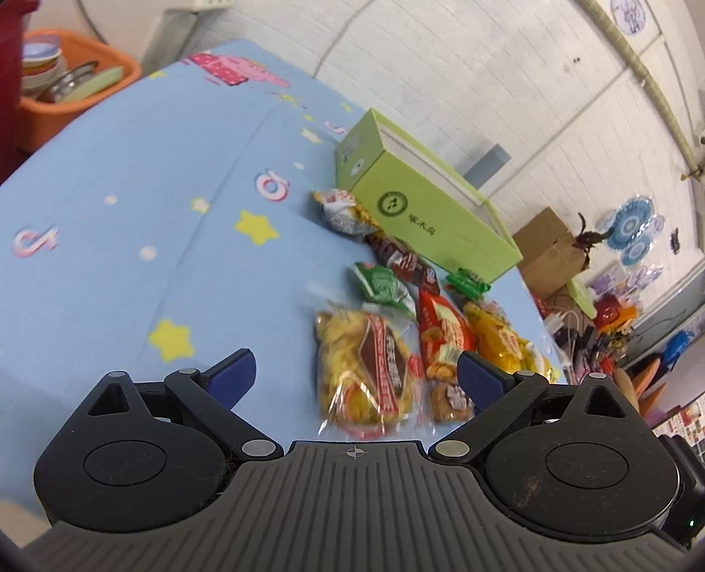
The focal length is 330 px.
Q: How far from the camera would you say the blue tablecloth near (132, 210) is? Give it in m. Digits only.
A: 0.196
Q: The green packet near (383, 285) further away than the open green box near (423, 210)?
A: nope
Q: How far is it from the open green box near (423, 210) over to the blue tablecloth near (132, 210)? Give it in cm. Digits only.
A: 31.7
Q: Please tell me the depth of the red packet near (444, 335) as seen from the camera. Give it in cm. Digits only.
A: 31.2
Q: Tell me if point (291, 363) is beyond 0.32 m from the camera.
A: nope
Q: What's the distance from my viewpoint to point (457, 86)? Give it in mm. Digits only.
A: 759
